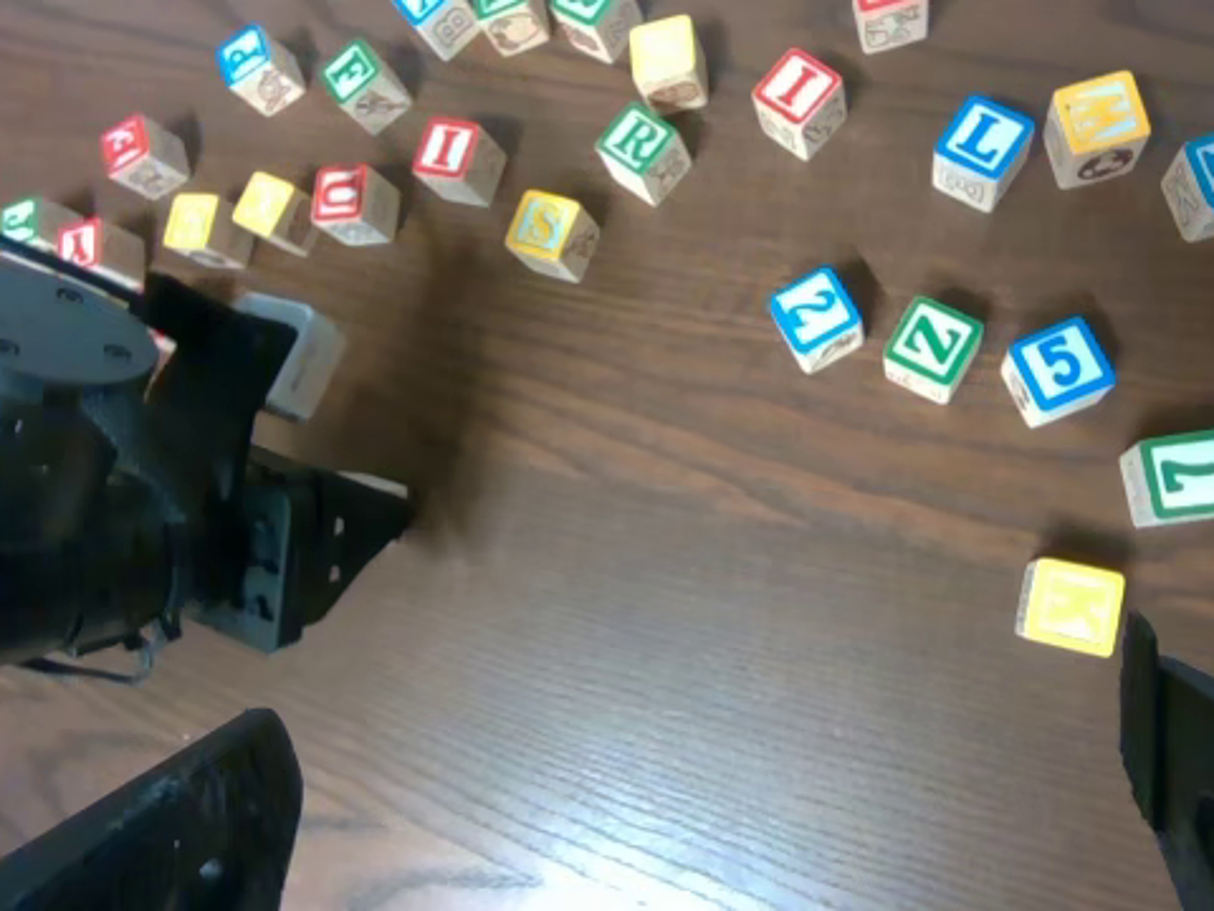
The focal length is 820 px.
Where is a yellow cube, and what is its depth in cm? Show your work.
Location: (1071, 608)
Edge pixels: (1062, 645), (1080, 564)
Size in pixels = √((1080 − 1062)² + (645 − 564)²) = 83 px
Actual size ≈ 3.0 cm
Depth = focal length × actual size / size in pixels = 820 × 3.0 / 83 = 29.6 cm
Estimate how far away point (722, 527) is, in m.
0.367
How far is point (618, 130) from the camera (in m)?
0.381
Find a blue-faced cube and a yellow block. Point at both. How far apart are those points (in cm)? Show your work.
Blue-faced cube: at (1058, 370), depth ≈ 31.2 cm
Yellow block: at (1098, 105), depth ≈ 32.7 cm
Difference across the image ≈ 11.1 cm
Depth difference = 32.7 − 31.2 = 1.5 cm
Total distance = √(difference across the image² + depth difference²) = √(11.1² + 1.5²) = 11.2 cm
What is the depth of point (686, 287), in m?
0.392
